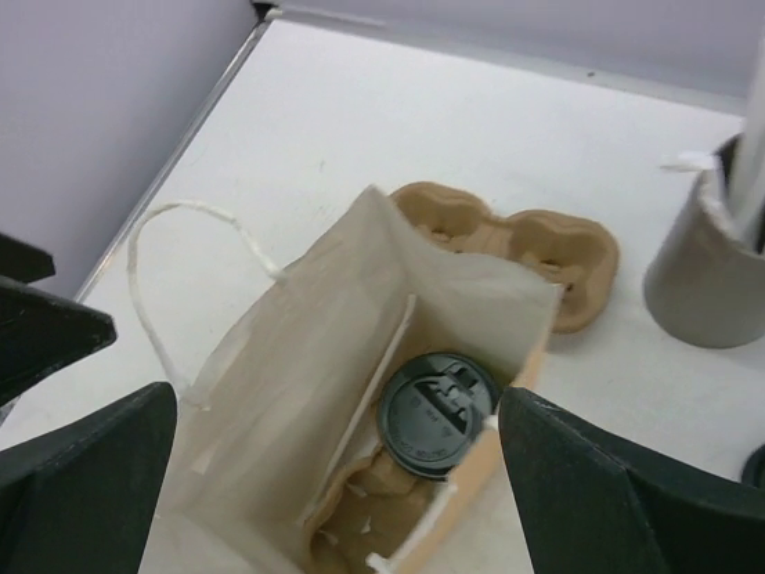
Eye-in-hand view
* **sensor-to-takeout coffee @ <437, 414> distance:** 14.5 inches
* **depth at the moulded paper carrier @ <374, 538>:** 17.3 inches
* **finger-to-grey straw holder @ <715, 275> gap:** 13.7 inches
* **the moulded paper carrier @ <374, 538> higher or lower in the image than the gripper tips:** Lower
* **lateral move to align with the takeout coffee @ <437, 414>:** Right by 2.6 inches
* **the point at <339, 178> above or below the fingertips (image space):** Above
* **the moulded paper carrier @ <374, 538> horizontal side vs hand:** Right
